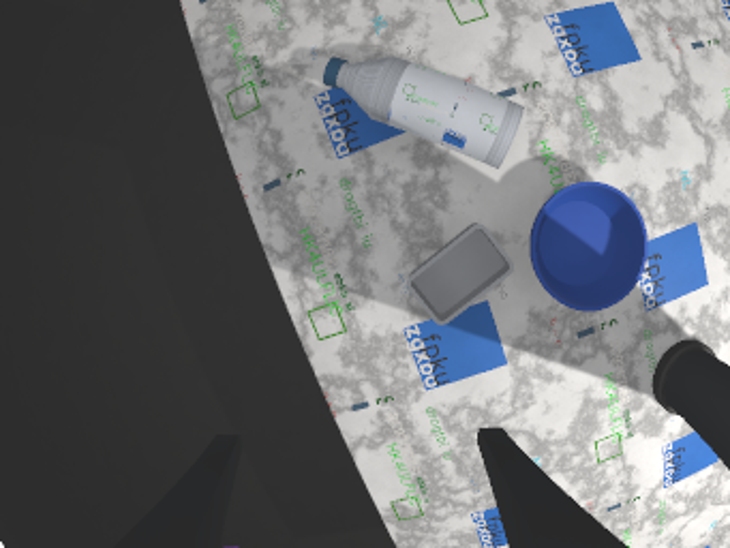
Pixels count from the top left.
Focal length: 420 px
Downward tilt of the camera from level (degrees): 77
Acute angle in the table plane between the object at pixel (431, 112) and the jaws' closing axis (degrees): 23
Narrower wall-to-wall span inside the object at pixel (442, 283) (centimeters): 4.9
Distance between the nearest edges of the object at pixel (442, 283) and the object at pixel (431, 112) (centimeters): 5.4
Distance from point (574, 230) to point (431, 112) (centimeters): 18.5
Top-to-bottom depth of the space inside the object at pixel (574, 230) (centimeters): 3.9
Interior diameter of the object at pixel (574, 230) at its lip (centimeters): 11.3
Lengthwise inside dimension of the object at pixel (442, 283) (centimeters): 8.5
